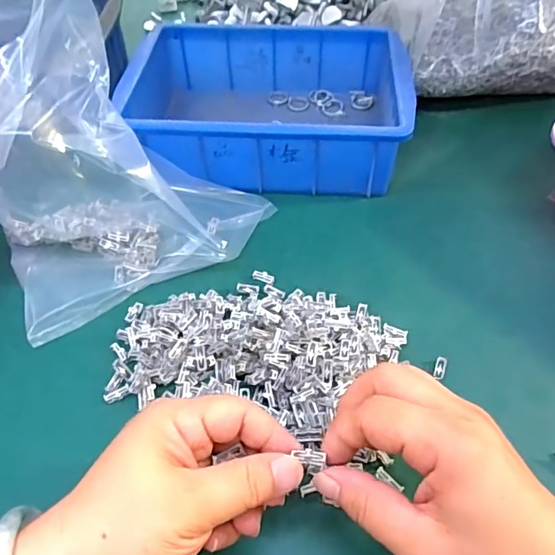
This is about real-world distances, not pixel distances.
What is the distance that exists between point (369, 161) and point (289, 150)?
0.065 metres

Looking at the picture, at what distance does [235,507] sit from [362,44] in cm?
44.0

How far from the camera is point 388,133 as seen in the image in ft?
1.224

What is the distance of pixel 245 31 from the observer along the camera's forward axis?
0.482 metres

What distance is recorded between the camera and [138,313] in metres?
0.345

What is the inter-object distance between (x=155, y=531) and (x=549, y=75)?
0.519m

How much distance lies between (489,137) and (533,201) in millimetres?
96

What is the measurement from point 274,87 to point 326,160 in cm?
16.7

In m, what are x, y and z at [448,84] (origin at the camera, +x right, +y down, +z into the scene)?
(0.167, -0.189, 0.477)

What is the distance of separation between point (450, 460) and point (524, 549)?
3.9cm

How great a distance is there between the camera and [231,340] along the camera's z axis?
0.315m

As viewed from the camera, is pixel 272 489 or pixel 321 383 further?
pixel 321 383

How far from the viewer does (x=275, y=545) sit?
25.8cm

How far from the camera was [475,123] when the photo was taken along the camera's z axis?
1.628 ft

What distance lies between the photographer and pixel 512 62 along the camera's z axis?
46.1 cm

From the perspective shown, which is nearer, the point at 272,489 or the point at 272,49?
the point at 272,489

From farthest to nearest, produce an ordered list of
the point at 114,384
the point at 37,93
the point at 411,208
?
the point at 411,208
the point at 114,384
the point at 37,93

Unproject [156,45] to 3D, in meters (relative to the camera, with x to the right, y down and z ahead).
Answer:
(-0.115, -0.220, 0.465)

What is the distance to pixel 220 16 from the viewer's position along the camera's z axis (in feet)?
1.997

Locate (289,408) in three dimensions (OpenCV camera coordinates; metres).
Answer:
(0.007, 0.078, 0.294)

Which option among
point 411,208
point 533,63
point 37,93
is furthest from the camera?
point 533,63

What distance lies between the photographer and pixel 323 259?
0.380 metres

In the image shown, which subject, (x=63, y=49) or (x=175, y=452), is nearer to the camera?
(x=175, y=452)
